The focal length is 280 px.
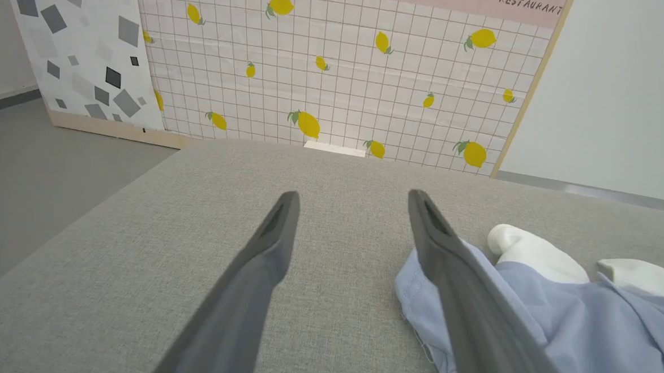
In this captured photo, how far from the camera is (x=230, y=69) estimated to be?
2.971 feet

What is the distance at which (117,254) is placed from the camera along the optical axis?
0.861 ft

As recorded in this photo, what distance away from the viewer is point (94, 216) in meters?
0.31

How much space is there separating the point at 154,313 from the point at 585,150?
140.4cm

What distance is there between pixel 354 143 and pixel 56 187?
3.238 feet

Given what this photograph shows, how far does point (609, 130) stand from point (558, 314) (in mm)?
1192

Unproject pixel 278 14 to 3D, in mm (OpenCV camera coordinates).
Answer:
(-156, -507, 793)

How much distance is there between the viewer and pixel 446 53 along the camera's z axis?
0.77 m

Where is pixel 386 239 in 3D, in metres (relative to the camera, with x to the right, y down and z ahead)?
(0.058, 0.056, 0.293)

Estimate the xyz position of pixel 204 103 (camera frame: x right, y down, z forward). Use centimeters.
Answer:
(-45.6, -30.0, 99.1)

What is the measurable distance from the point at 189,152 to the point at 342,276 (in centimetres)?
34.1

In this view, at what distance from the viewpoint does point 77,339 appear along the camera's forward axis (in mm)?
195

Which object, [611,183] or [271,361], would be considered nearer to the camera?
[271,361]

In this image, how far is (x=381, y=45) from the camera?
79.3 centimetres

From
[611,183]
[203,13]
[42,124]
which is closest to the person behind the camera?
[203,13]

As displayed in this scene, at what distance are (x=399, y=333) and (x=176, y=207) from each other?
272 mm

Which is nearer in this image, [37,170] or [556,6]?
[556,6]

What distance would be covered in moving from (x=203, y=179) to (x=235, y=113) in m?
0.69

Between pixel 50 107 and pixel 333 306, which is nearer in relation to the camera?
pixel 333 306

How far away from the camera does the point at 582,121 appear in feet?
3.12

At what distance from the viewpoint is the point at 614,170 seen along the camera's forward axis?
103.0 cm

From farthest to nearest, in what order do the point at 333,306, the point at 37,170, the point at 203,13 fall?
the point at 37,170, the point at 203,13, the point at 333,306

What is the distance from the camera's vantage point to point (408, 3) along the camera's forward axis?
2.382 ft
